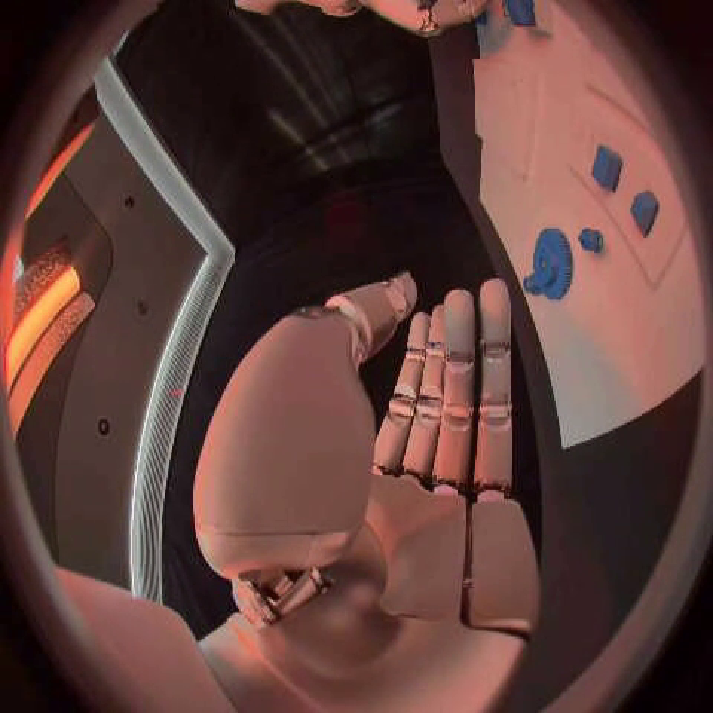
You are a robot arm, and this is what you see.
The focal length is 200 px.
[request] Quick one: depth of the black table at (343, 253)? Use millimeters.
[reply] Around 866 mm.
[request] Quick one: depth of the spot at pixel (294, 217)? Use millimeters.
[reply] Around 1205 mm.
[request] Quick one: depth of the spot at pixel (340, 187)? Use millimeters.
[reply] Around 1116 mm.
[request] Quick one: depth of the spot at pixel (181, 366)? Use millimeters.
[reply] Around 1026 mm.
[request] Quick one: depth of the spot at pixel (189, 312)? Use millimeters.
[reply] Around 1103 mm.
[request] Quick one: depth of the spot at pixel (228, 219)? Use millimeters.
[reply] Around 1330 mm.
